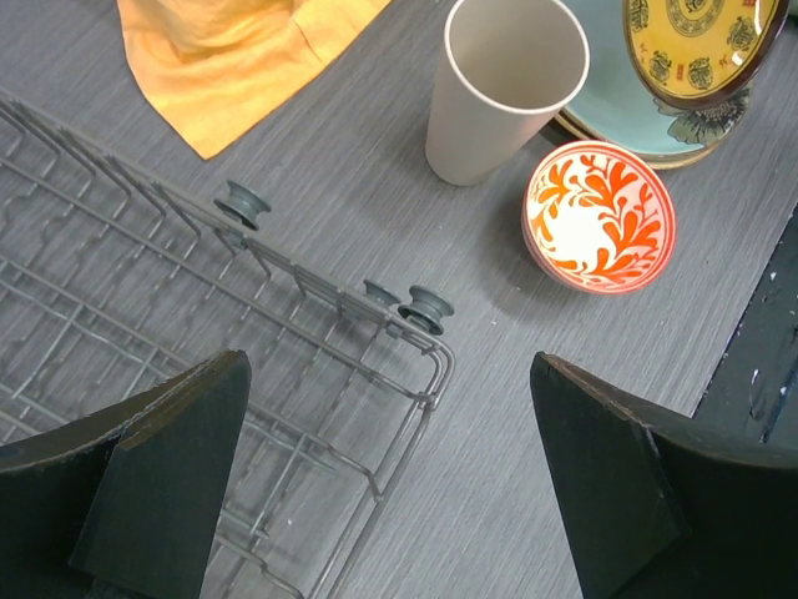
Exercise: find the lateral displacement from the fingertips to the small white-and-red bowl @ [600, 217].
[a] 6.5 inches left [b] 6.5 inches right
=> b
Sideways adjustment for the beige cup?
[a] 3.3 inches left [b] 3.3 inches right
=> b
Am I to the right of the yellow patterned plate @ [696, 50], meaning I should slide left?
[a] Yes [b] No
=> b
Does the TCP fall short of the small white-and-red bowl after 19 inches along its heading?
[a] Yes [b] No
=> b
How far away along the pointing direction is the yellow patterned plate @ [696, 50] from the gripper fingertips?
[a] 10.2 inches [b] 5.7 inches
=> a
